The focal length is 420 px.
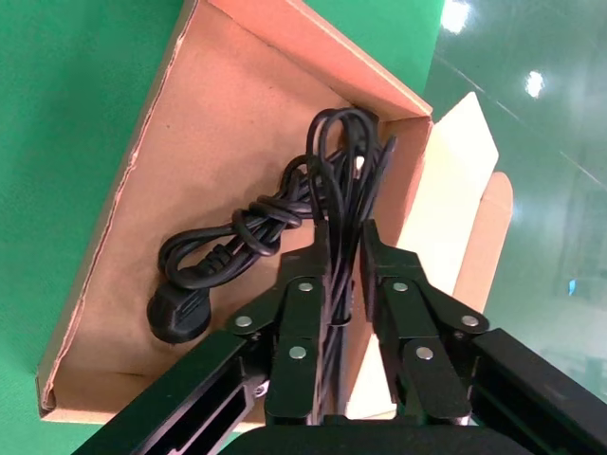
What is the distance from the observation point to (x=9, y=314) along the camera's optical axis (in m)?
0.20

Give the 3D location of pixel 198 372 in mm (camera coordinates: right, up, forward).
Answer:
(-22, -30, 87)

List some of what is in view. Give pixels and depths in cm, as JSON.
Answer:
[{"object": "box", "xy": [201, 123], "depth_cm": 24.4}]

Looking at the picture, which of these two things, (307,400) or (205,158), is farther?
(205,158)

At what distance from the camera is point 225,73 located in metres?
0.25

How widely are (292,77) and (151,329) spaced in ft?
0.59

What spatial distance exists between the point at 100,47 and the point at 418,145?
0.676 ft

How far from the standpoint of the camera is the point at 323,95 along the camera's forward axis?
29.3 centimetres

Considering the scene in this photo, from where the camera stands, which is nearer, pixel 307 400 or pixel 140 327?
pixel 307 400

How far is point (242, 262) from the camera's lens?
24.6 cm

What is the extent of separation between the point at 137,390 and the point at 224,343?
16.2 cm

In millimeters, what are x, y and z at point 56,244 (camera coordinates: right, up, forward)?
(-123, -8, 210)

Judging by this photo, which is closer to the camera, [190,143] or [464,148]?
[190,143]

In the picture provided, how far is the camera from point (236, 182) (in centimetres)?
26.1

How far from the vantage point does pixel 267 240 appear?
10.05 inches

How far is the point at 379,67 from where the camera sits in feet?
0.84

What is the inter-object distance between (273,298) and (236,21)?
0.644ft

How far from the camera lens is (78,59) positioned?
209 mm
